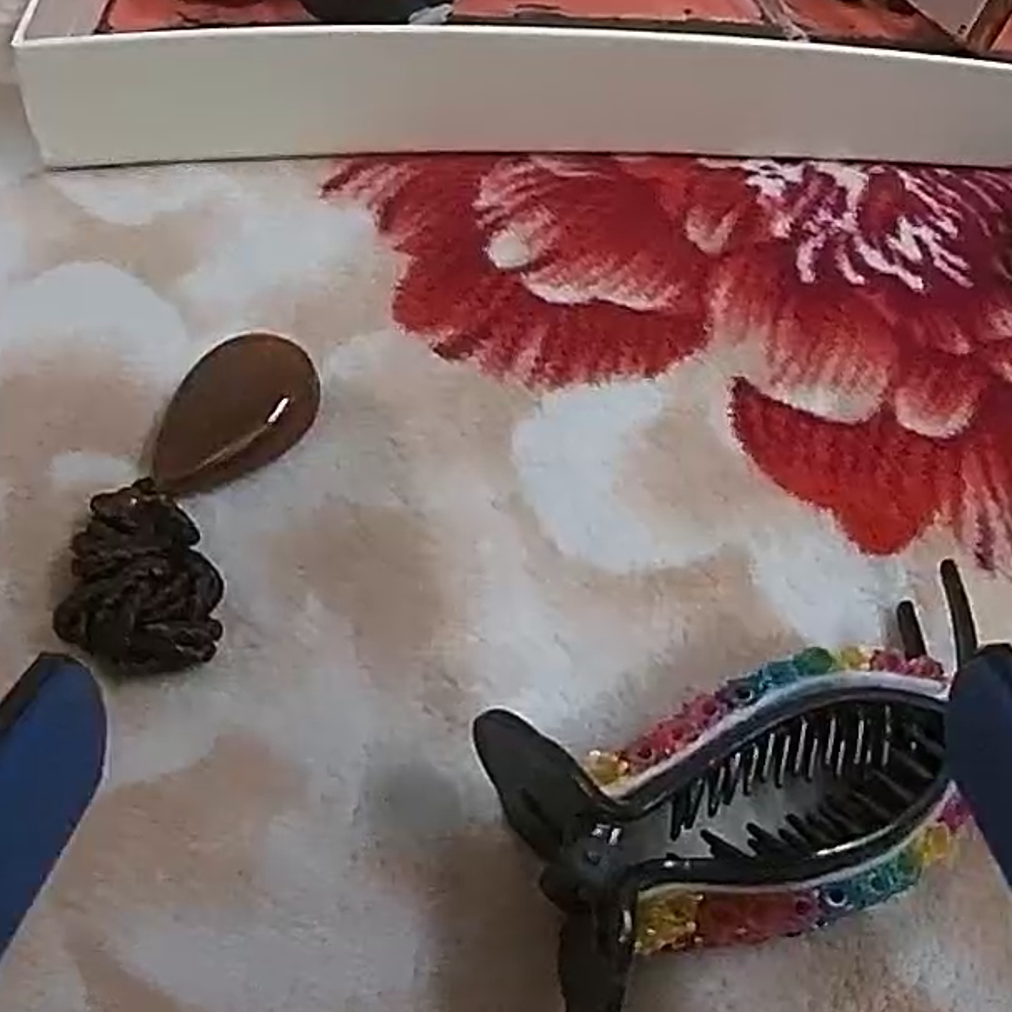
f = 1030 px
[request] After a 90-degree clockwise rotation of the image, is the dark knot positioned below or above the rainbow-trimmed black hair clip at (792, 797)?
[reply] above
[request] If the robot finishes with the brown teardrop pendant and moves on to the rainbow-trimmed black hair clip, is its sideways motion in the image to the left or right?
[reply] right
